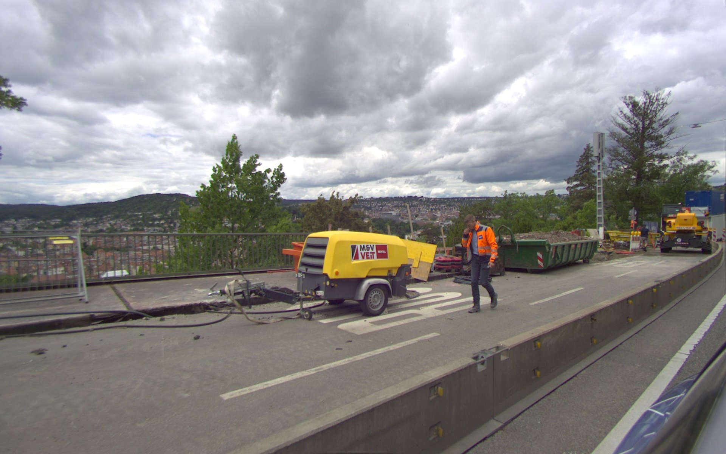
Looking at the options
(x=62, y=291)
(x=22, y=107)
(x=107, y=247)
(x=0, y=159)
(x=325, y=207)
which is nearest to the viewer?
(x=62, y=291)

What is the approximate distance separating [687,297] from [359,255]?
6.99m

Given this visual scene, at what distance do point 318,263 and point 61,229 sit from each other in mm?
5623

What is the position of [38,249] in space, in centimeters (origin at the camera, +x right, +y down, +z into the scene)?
(-594, 48, 697)

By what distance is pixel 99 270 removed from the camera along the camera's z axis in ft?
26.7

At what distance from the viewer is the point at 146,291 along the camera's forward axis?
7.39m

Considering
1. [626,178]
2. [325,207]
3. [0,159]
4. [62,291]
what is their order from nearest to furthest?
[62,291]
[0,159]
[325,207]
[626,178]

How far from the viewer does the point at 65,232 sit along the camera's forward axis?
7.63m

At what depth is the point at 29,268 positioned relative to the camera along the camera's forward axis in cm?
729

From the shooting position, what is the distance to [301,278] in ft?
21.6

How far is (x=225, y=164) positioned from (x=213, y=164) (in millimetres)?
556

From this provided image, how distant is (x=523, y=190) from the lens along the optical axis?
6531 centimetres

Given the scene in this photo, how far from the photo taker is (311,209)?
67.8ft

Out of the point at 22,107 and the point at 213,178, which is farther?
the point at 213,178

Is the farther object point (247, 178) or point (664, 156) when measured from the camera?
point (664, 156)

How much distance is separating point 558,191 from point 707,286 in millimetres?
64581

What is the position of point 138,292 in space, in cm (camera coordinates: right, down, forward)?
(-426, 129, 727)

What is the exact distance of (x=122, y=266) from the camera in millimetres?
8354

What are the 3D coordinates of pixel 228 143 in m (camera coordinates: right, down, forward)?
(-5.95, -3.49, 17.19)

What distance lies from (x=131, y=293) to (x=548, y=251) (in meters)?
11.3

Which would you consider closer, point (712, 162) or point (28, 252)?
point (28, 252)

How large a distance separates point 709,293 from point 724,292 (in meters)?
0.47

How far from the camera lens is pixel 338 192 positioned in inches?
814
